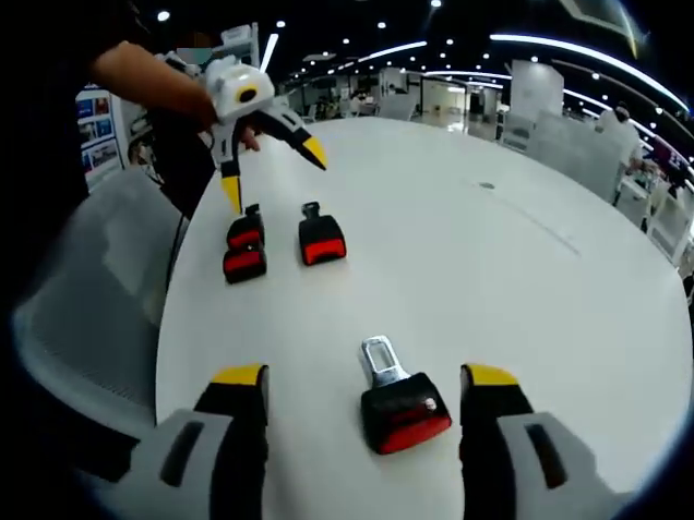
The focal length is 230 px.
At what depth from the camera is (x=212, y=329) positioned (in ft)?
0.64

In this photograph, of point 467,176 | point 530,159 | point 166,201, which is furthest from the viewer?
point 530,159

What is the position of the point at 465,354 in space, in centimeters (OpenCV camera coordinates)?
(9.7, 7.8, 16.0)

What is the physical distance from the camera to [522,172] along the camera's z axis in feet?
1.69

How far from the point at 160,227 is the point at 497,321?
1.721 feet

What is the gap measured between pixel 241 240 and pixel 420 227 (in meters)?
0.24

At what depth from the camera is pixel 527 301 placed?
7.48 inches

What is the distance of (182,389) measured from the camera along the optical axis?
0.472 ft

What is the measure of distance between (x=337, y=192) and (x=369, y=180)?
0.08 m

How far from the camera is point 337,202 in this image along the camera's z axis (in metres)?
0.38

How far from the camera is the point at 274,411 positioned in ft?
0.45

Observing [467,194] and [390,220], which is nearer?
[390,220]

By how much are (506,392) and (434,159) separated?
0.62 meters

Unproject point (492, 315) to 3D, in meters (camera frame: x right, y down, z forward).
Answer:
(0.140, 0.053, 0.185)

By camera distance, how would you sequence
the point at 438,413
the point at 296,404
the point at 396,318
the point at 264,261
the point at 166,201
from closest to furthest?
1. the point at 438,413
2. the point at 296,404
3. the point at 396,318
4. the point at 264,261
5. the point at 166,201

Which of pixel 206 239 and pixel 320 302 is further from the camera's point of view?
pixel 206 239

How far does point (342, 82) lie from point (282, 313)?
631.7cm

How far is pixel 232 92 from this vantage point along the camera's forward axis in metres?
0.18

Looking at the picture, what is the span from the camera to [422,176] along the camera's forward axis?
45.8 centimetres

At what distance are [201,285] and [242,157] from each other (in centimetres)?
76.5

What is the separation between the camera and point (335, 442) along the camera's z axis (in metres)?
0.12

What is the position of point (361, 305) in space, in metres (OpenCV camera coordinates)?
(0.014, 0.042, 0.211)

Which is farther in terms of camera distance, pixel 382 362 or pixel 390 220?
pixel 390 220
